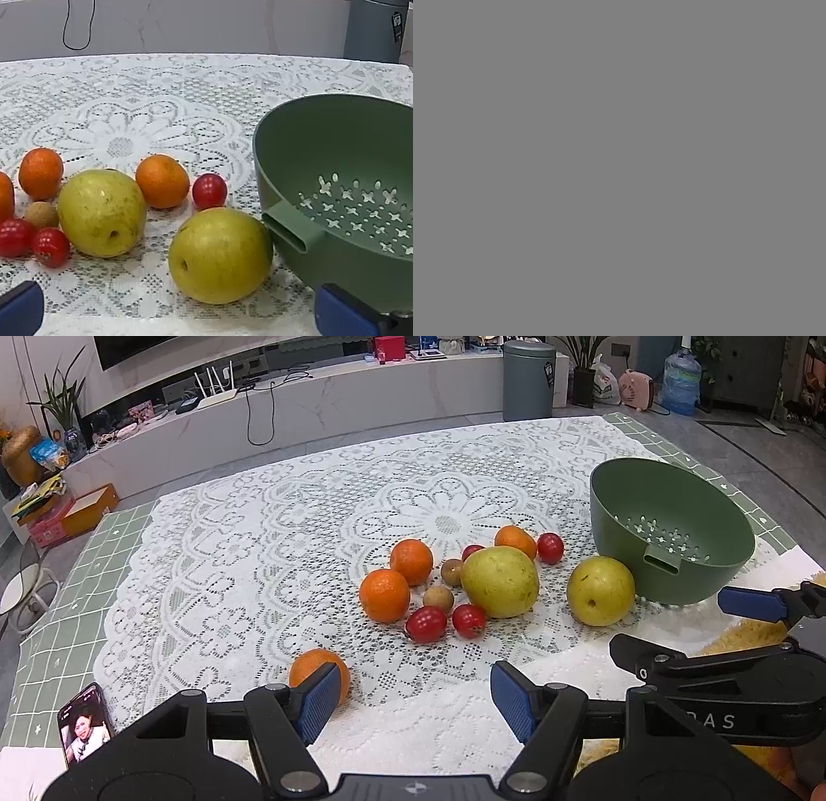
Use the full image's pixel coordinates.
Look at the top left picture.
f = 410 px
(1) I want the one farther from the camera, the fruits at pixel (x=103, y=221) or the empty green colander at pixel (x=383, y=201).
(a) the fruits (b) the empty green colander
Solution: b
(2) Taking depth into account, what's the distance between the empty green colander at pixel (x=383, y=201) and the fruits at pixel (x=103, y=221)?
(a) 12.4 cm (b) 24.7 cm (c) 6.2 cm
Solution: b
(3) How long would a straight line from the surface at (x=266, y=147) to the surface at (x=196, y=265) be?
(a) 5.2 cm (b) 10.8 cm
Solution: b
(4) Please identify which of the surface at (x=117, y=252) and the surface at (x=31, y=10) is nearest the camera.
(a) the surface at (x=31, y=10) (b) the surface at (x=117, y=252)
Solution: b
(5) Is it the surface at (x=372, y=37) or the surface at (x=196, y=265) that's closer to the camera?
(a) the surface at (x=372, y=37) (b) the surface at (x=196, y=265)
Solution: b
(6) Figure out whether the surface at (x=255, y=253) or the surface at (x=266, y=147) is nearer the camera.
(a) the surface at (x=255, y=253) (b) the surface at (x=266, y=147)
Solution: a
